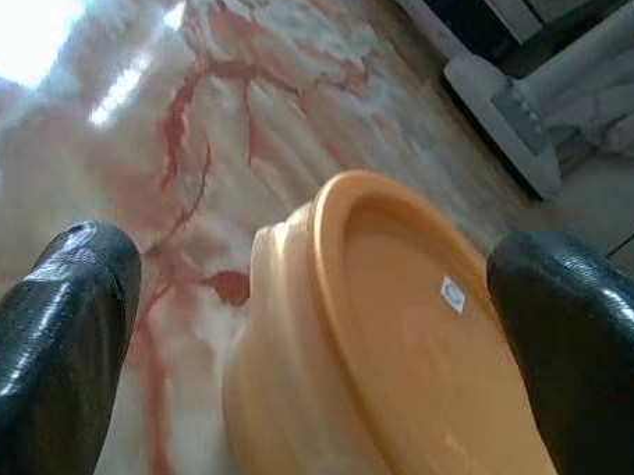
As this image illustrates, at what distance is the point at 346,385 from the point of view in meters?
0.120

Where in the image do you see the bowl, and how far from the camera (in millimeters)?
(413,372), 156 millimeters

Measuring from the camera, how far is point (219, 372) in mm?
175

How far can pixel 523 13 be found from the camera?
1.089m

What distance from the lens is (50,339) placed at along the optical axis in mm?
64

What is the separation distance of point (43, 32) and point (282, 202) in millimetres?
122

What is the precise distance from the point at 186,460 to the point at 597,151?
105.4 centimetres

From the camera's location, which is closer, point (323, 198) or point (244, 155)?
point (323, 198)

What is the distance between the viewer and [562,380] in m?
0.083

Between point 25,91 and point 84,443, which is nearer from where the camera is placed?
point 84,443

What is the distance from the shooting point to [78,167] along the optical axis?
0.178 meters

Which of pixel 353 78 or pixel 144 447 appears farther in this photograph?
pixel 353 78

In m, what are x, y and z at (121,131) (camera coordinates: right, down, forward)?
(-0.073, -0.040, 0.204)

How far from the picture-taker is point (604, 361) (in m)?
0.074

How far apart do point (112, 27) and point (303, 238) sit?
15.2cm

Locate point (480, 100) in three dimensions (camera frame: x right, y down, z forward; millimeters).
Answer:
(207, -175, 733)

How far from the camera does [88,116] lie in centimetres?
19.4

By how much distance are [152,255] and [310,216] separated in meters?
0.063
